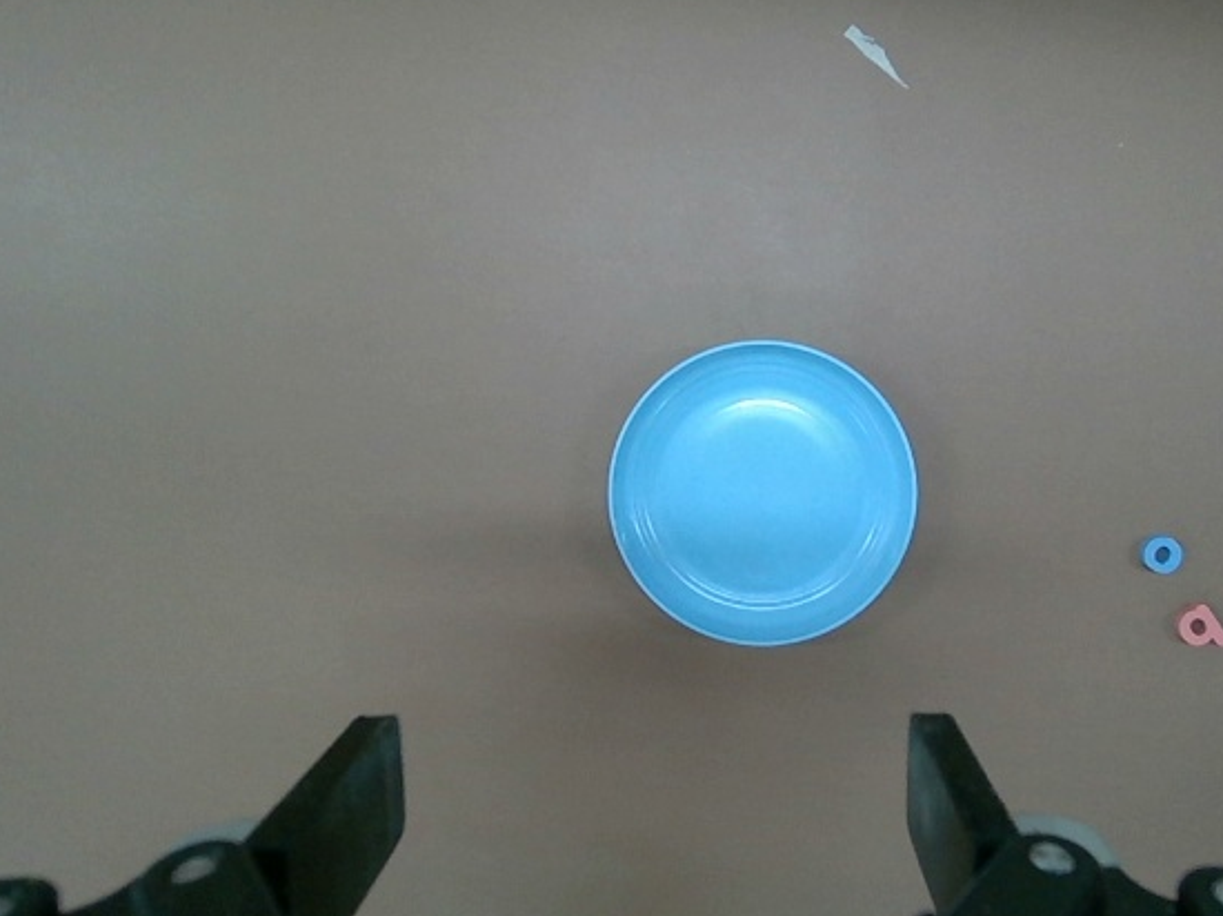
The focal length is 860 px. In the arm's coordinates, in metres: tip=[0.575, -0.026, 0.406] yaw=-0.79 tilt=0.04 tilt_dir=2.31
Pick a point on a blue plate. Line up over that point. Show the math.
Blue plate: at (761, 465)
Where the gripper would land: (724, 449)
Offset right in the picture: about 0.024 m
Offset up in the picture: about -0.011 m
Picture right, in the arm's axes = (cos(yaw), sin(yaw)) = (cos(-0.79), sin(-0.79)) = (0.704, -0.710)
Picture up, in the arm's axes = (-sin(yaw), cos(yaw)) = (0.710, 0.704)
Move = offset right * picture right + offset up * picture up = 0.024 * (0.704, -0.710) + (-0.011) * (0.710, 0.704) = (0.009, -0.025) m
Goal = tip + move = (0.575, -0.026) + (0.009, -0.025) = (0.584, -0.051) m
Distance to move = sqrt(0.009^2 + (-0.025)^2) = 0.027 m
Lined up before the move (within 0.02 m)? 0.027 >= 0.02, so no
